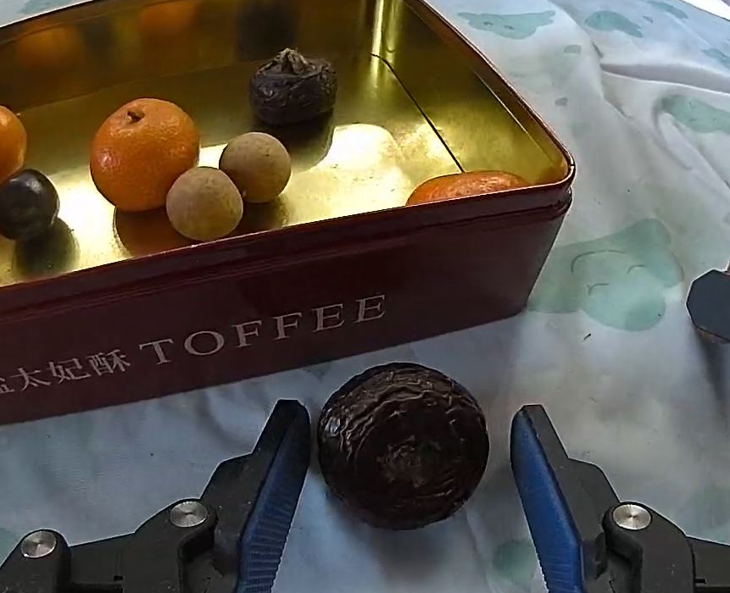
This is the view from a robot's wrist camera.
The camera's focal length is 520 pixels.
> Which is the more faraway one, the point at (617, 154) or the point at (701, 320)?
The point at (617, 154).
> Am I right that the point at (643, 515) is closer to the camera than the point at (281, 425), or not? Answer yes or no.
Yes.
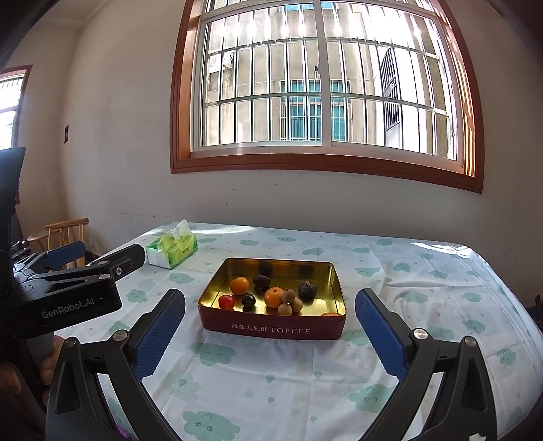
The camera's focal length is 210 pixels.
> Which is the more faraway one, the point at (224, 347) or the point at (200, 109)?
The point at (200, 109).
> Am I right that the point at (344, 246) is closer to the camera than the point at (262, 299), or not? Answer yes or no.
No.
